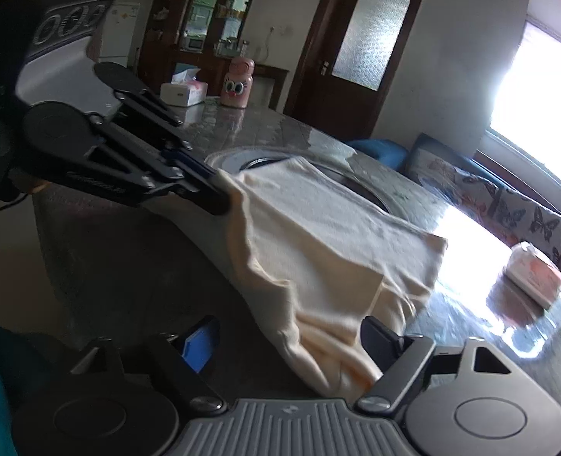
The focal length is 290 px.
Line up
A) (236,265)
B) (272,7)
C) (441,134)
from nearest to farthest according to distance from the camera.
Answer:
(236,265) < (441,134) < (272,7)

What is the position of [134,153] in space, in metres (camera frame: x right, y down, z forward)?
(-0.083, -0.044, 0.145)

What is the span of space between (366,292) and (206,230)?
5.27 inches

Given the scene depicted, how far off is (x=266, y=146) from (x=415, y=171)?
1469 millimetres

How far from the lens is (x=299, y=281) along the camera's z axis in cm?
22.3

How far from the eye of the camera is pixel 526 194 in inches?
62.48

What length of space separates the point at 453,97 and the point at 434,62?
30.0cm

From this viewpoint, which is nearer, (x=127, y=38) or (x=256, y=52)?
(x=256, y=52)

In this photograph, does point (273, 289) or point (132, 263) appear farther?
point (132, 263)

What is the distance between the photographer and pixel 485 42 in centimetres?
131.9

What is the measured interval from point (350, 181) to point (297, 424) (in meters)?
0.478

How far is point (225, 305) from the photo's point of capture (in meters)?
0.196

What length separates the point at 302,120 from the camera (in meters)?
2.620

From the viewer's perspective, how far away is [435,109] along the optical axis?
1.731 m

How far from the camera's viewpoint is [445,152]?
5.469 feet

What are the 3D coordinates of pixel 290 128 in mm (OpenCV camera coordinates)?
(23, -253, 700)

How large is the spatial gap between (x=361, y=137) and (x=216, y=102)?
166.3cm

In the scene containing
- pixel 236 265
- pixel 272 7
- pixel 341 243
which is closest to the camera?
pixel 236 265

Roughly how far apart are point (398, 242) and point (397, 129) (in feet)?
6.289

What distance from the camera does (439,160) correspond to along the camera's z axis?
5.332 feet

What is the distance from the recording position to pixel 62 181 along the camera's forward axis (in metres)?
0.113

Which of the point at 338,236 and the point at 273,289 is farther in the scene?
the point at 338,236

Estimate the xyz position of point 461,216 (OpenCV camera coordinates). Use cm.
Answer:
(40.8, -3.5, 55.5)
